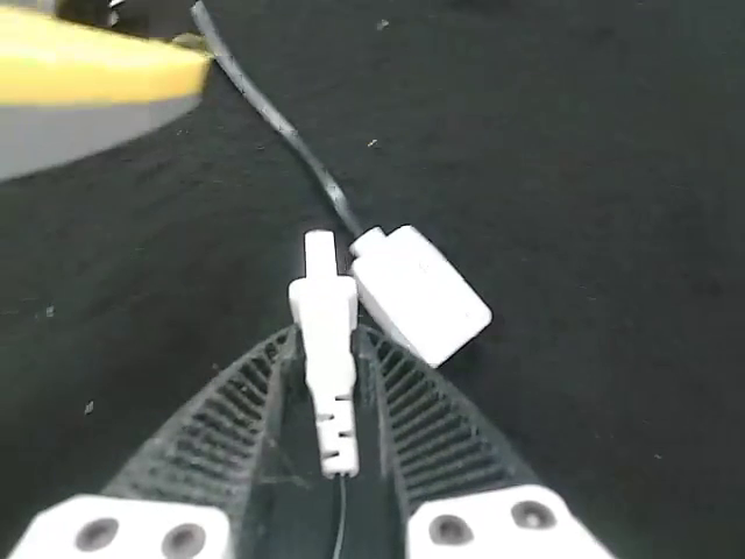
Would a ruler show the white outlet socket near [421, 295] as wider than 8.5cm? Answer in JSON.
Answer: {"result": false}
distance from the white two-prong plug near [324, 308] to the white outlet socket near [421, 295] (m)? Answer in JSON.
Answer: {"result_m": 0.073}
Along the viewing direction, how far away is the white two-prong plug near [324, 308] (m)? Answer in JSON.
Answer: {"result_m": 0.121}
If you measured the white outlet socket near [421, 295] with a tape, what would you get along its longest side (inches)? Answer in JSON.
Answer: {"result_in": 2.2}
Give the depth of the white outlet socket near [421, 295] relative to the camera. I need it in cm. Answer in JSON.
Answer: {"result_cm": 18.8}
